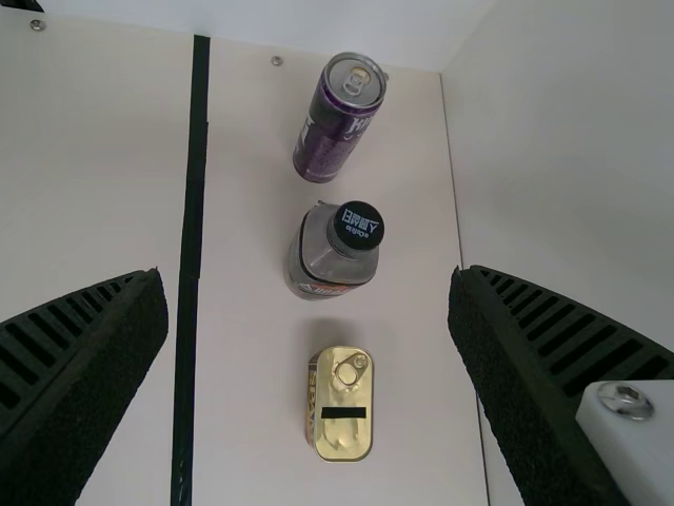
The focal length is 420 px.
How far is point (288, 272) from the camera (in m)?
0.444
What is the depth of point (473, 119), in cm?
49.6
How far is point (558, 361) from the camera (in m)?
0.075
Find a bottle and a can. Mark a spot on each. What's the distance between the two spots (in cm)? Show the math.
Bottle: at (333, 260), depth ≈ 31.8 cm
Can: at (350, 94), depth ≈ 34.2 cm
Offset across the image ≈ 13.8 cm
Depth offset = 34.2 - 31.8 = 2.4 cm
Distance = √(offset across the image² + depth offset²) = √(13.8² + 2.4²) = 14.0 cm
